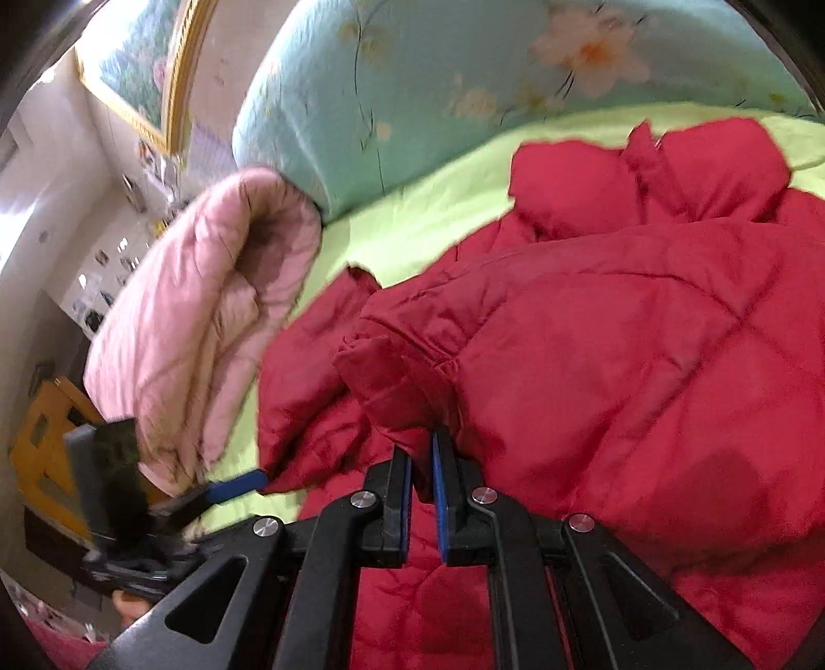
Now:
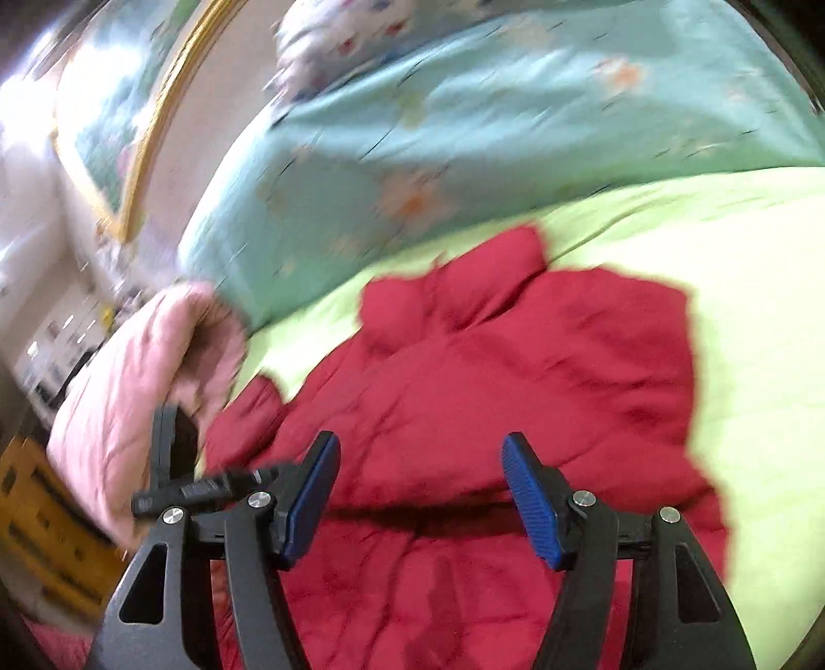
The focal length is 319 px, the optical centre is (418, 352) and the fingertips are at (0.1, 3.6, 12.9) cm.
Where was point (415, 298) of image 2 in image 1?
[616, 171]
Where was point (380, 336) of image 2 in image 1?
[553, 220]
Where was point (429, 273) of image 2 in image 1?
[631, 143]
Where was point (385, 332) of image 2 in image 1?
[563, 215]
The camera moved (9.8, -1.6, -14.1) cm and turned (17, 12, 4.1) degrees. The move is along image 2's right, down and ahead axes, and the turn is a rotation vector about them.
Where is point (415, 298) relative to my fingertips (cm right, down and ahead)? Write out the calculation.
Same point in image 1: (616, 171)
Lens distortion: too large to triangulate
Estimated depth ≈ 36.9 cm
Right of the camera = (x − centre x) × depth ÷ focal length = (415 − 418) × 36.9 ÷ 319 = -0.3 cm
Down from the camera = (y − centre y) × depth ÷ focal length = (298 − 352) × 36.9 ÷ 319 = -6.2 cm
From the fingertips = (right, down, depth) − fingertips = (-0.3, -6.2, 36.9) − (0.1, 3.6, 12.9) = (-0.4, -9.8, 24.0) cm
If I closed now, would that point be between the fingertips? no
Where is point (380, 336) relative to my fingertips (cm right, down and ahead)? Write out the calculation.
Same point in image 1: (553, 220)
Lens distortion: too large to triangulate
Estimated depth ≈ 37.3 cm
Right of the camera = (x − centre x) × depth ÷ focal length = (380 − 418) × 37.3 ÷ 319 = -4.4 cm
Down from the camera = (y − centre y) × depth ÷ focal length = (336 − 352) × 37.3 ÷ 319 = -1.9 cm
From the fingertips = (right, down, depth) − fingertips = (-4.4, -1.9, 37.3) − (0.1, 3.6, 12.9) = (-4.5, -5.5, 24.4) cm
If I closed now, would that point be between the fingertips? no
